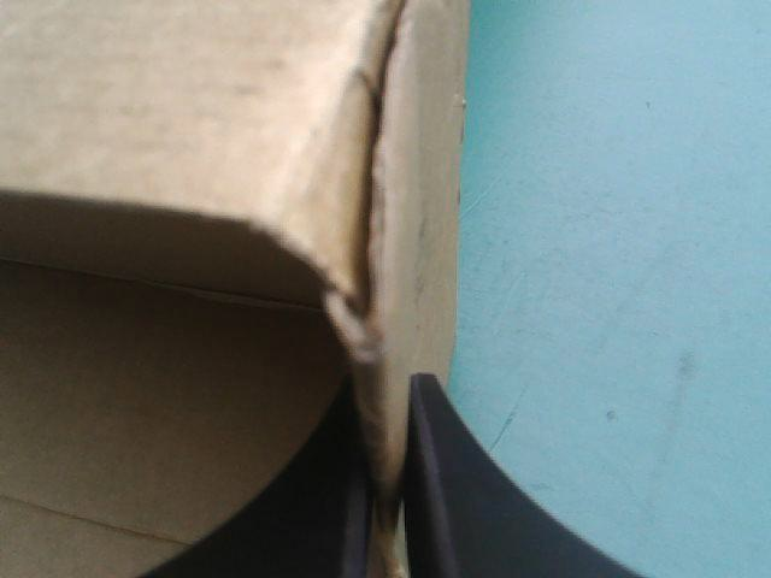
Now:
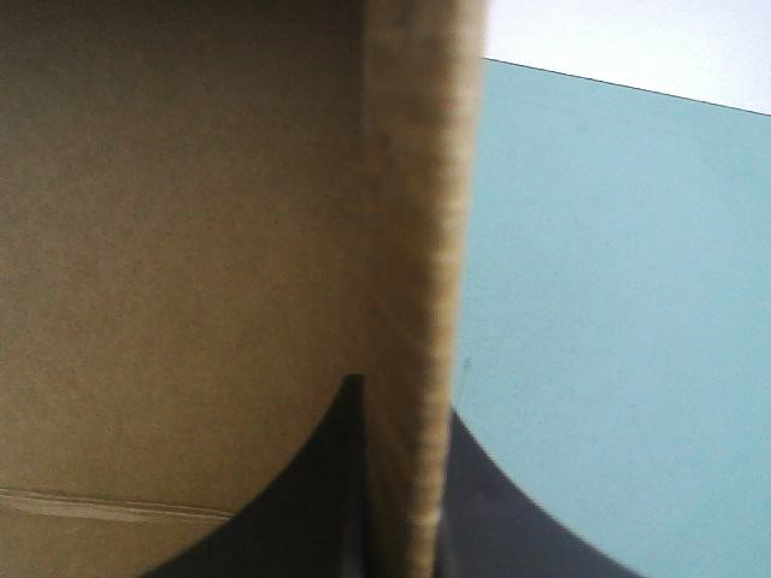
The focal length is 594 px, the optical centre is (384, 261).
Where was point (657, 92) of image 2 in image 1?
out of view
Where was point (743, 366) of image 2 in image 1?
out of view
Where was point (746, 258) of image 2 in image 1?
out of view
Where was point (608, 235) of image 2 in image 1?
out of view
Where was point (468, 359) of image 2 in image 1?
[677, 348]
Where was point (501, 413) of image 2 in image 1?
[764, 472]
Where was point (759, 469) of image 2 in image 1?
out of view
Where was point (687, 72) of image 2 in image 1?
out of view
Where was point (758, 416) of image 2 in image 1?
out of view
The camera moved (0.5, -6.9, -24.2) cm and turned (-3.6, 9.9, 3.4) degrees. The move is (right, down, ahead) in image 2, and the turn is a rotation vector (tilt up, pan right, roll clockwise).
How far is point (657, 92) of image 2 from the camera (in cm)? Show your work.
Same point in image 1: out of view, so can't triangulate
Depth ≈ 65.2 cm
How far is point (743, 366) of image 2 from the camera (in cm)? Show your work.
Same point in image 1: out of view, so can't triangulate
Depth ≈ 50.3 cm
